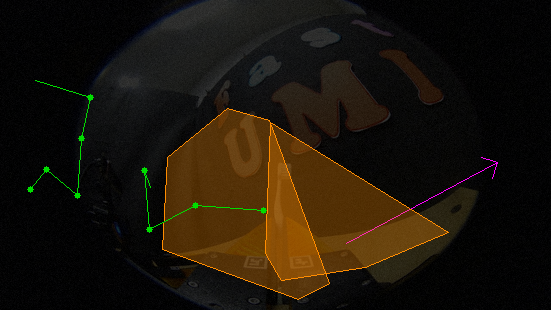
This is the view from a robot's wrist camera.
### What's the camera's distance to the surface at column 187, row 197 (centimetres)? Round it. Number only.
77

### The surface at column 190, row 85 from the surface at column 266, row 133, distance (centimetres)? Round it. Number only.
190

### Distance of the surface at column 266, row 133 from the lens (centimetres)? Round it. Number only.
57

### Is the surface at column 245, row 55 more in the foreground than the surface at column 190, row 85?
Yes.

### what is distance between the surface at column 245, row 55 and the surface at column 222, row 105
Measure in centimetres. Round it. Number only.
45

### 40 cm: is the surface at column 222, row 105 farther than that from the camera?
Yes.

